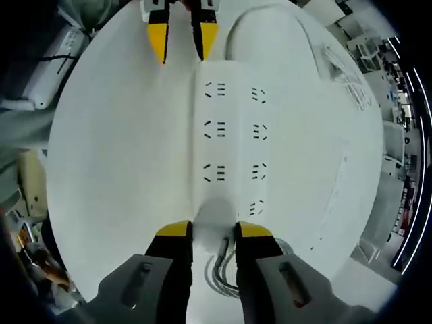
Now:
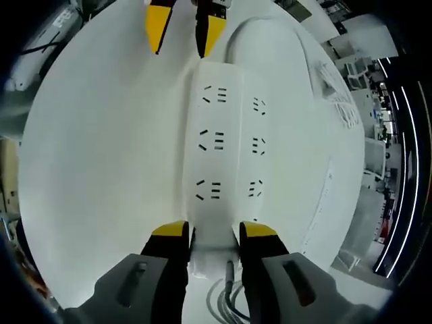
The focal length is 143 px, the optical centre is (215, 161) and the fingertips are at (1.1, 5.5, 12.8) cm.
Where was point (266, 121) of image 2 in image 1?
[267, 109]
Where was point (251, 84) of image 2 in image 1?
[249, 77]
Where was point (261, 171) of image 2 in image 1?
[264, 155]
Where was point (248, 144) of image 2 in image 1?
[248, 130]
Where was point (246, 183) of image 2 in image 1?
[249, 166]
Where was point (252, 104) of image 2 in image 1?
[251, 94]
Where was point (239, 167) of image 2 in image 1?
[242, 152]
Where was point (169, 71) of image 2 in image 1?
[174, 73]
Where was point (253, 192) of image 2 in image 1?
[257, 174]
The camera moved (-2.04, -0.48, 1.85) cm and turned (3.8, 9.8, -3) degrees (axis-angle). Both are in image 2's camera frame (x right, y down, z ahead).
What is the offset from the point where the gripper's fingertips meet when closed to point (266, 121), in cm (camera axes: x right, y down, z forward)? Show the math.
Match in image 1: (267, 109)
Lens distortion: too large to triangulate
Depth by eye ~ 15.0 cm
Right of the camera ~ 5.8 cm
Down from the camera ~ -4.5 cm
Offset = (right, down, depth) - fingertips = (5.8, -4.5, 15.0) - (1.1, 5.5, 12.8) = (4.7, -10.0, 2.2) cm
Would the fingertips close on that exact spot? no
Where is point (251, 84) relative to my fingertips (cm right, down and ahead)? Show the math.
Match in image 1: (249, 77)
Lens distortion: noticeable, but triangulation still works here
Corrected for the turn = (249, 77) rotated by (-3.8, -9.8, 3) degrees = (227, 92)
Shift in x = 227 - 251 = -24 px
Pixels from centre = 227 - 215 = 12 px
Depth = (focal length * move right - pixels from centre * move ahead) / shift = (143 * (-2.04) - 12 * 1.85) / (-24) = (-291.72 - 22.2) / (-24) = -313.92 / (-24) = 13.1 cm
Right of the camera ~ 3.8 cm
Down from the camera ~ -8.1 cm
Offset = (right, down, depth) - fingertips = (3.8, -8.1, 13.1) - (1.1, 5.5, 12.8) = (2.7, -13.6, 0.3) cm
Would the fingertips close on that exact spot? no
